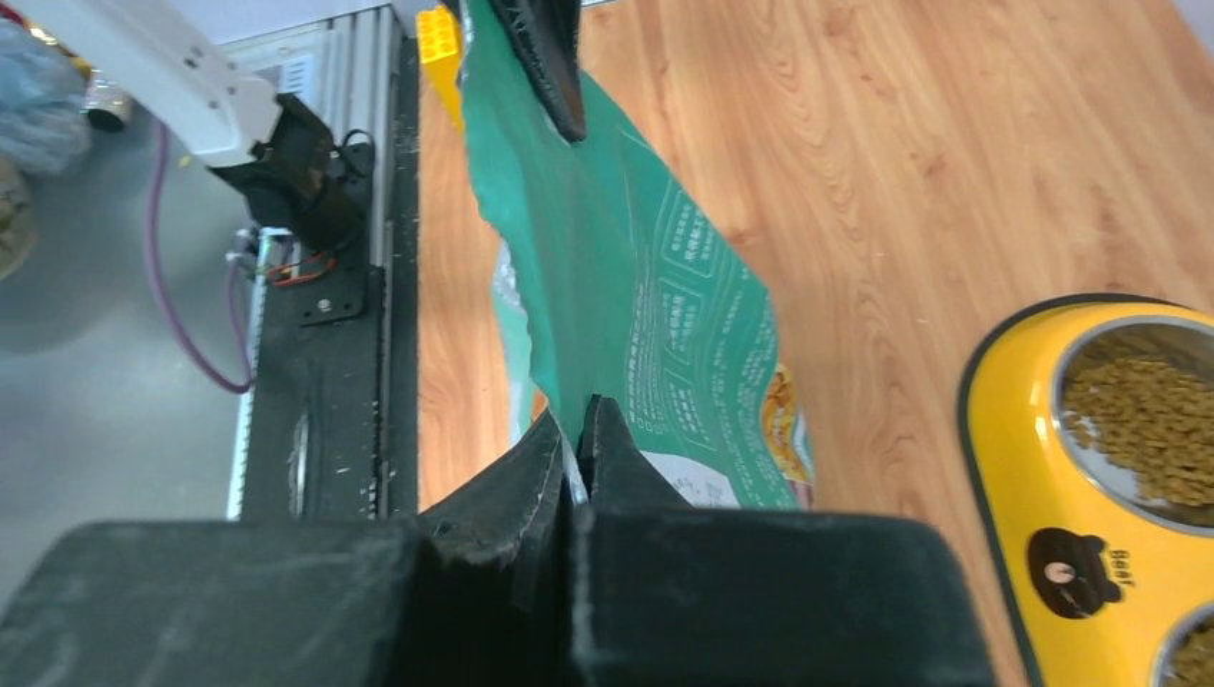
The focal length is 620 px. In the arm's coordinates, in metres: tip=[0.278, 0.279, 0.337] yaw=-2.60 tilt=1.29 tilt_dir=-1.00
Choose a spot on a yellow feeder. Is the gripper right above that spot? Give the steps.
Yellow feeder: pixel (1101, 550)
Where the gripper would land: (576, 414)
Offset right in the image ≈ 0.265 m
Offset up in the image ≈ -0.015 m
Image right, in the arm's axes = (cos(yaw), sin(yaw)) = (cos(-2.60), sin(-2.60)) = (-0.857, -0.516)
Image up, in the arm's axes = (-sin(yaw), cos(yaw)) = (0.516, -0.857)
Move = offset right × image right + offset up × image up = 0.265 × (-0.857, -0.516) + (-0.015) × (0.516, -0.857) = (-0.235, -0.124) m
Goal = tip + move = (0.278, 0.279) + (-0.235, -0.124) = (0.043, 0.155) m
Length of the move = √((-0.235)² + (-0.124)²) = 0.266 m
Lined up (within 0.02 m)? 0.266 ≥ 0.02, so no
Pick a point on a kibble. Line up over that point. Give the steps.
Kibble: pixel (1135, 401)
Where the gripper would land: (576, 414)
Offset right in the image ≈ 0.330 m
Offset up in the image ≈ 0.081 m
Image right, in the arm's axes = (cos(yaw), sin(yaw)) = (cos(-2.60), sin(-2.60)) = (-0.857, -0.516)
Image up, in the arm's axes = (-sin(yaw), cos(yaw)) = (0.516, -0.857)
Move = offset right × image right + offset up × image up = 0.330 × (-0.857, -0.516) + 0.081 × (0.516, -0.857) = (-0.241, -0.240) m
Goal = tip + move = (0.278, 0.279) + (-0.241, -0.240) = (0.037, 0.039) m
Length of the move = √((-0.241)² + (-0.240)²) = 0.340 m
Lined up before the move (within 0.02 m)? 0.340 ≥ 0.02, so no
